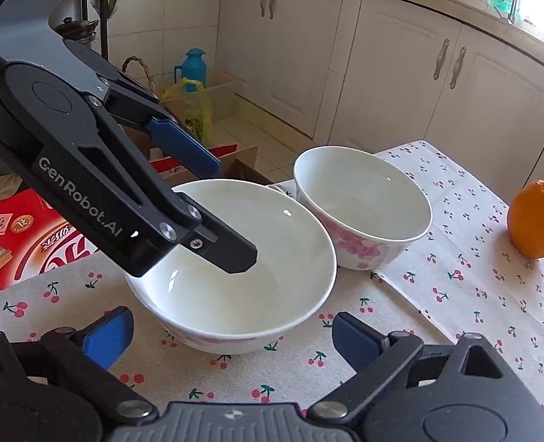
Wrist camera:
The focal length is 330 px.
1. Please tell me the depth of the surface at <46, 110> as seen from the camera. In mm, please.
80 millimeters
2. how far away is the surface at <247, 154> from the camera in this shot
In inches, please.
29.9 inches
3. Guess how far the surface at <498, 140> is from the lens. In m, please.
0.807 meters
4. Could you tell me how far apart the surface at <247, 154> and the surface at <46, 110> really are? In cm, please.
68.9 centimeters
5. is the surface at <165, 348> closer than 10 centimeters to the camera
no
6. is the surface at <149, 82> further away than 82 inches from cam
no
